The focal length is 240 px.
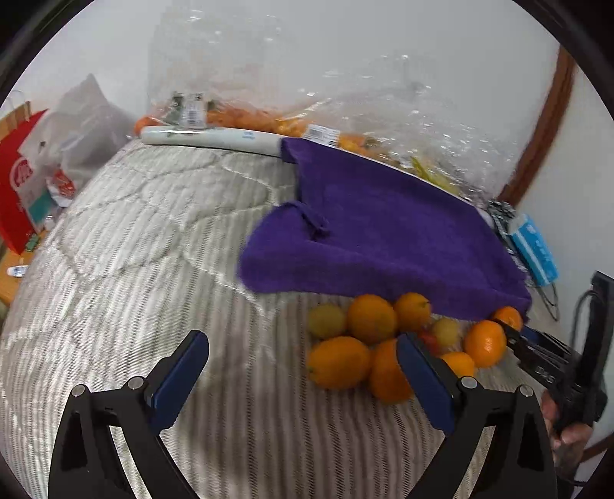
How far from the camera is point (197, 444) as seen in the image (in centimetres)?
8.9

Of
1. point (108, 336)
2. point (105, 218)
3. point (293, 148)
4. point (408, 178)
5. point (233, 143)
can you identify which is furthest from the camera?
point (408, 178)

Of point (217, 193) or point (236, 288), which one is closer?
point (236, 288)

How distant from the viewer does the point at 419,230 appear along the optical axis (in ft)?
0.90

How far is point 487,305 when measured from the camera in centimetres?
19.1

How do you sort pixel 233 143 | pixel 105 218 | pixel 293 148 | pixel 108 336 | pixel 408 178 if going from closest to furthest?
1. pixel 108 336
2. pixel 105 218
3. pixel 293 148
4. pixel 233 143
5. pixel 408 178

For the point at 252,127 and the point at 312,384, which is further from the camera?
the point at 252,127

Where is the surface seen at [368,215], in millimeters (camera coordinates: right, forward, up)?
(74, 258, 58)

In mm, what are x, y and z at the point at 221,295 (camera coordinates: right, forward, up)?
(-57, 156, -20)

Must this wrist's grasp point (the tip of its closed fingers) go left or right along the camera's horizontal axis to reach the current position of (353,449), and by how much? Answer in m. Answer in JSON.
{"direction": "right", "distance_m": 0.030}

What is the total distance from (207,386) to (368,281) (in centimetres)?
12.8

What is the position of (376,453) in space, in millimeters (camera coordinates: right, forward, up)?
(45, 105, -114)

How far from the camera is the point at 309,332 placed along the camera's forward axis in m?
0.15

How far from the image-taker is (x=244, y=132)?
0.28 metres

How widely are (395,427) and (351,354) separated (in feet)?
0.21

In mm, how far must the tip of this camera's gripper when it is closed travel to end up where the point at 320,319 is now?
20

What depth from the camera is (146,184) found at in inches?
8.35

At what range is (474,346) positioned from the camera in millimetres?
154

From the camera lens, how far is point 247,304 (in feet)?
0.52

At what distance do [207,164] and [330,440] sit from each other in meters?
0.31

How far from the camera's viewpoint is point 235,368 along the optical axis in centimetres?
12.7

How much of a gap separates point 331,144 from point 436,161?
8.02 inches

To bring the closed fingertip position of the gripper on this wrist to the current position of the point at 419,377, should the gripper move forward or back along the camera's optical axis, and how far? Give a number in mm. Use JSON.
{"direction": "back", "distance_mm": 48}

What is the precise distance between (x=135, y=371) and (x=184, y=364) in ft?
0.20

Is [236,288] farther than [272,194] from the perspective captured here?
No

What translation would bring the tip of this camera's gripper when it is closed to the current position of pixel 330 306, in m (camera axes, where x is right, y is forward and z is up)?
(0.018, 0.023, 0.008)

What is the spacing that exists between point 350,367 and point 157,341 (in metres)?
0.12
